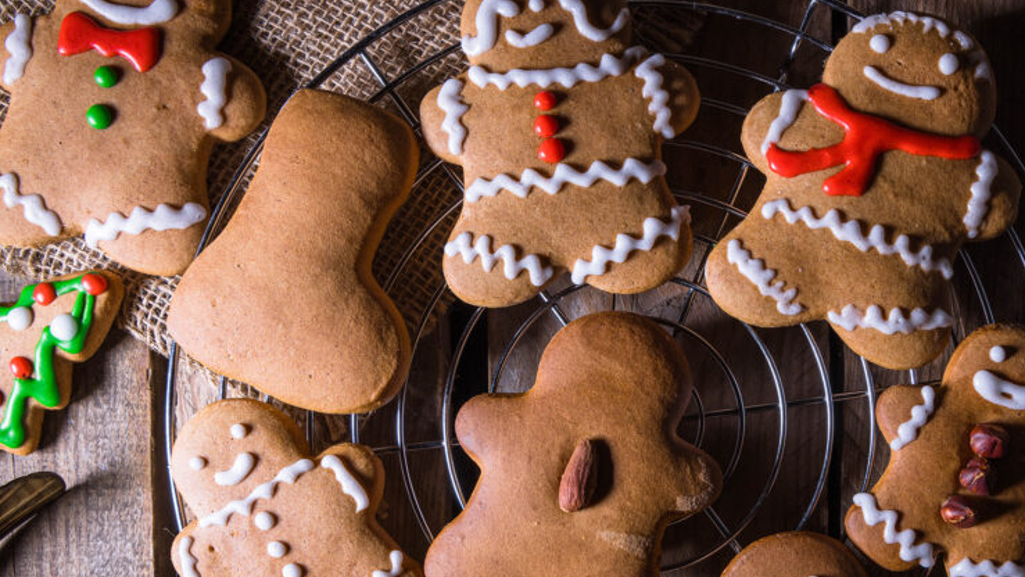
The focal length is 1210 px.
Q: For this image, determine the depth of the gingerbread cookie with white icing face at (871, 192). I need it in millimeters. Roughly is fine. Answer in a sentence.
A: The camera is 381 millimeters from the gingerbread cookie with white icing face at (871, 192).
Q: How far is the gingerbread cookie with white icing face at (871, 192) located from pixel (963, 438) (millimeters)? Roughly is fine. Tell me briefly.
A: Approximately 84 millimeters.
Q: Guess how far pixel (232, 513) is from the lens. I need it in millimeters. Roughly is fine. Answer in a sentence.
A: The depth is 389 millimeters.
Q: Estimate depth: pixel (963, 438). I need it in millimeters. Roughly is fine. Tell me briefly.
A: 384 millimeters from the camera.
Q: Distance from camera to pixel (33, 393): does it exceed 800 millimeters?
A: no
Q: Looking at this photo, what's the depth of pixel (617, 543) (millimeters)? Roughly is fine. Answer in a sentence.
A: It's about 382 millimeters away.
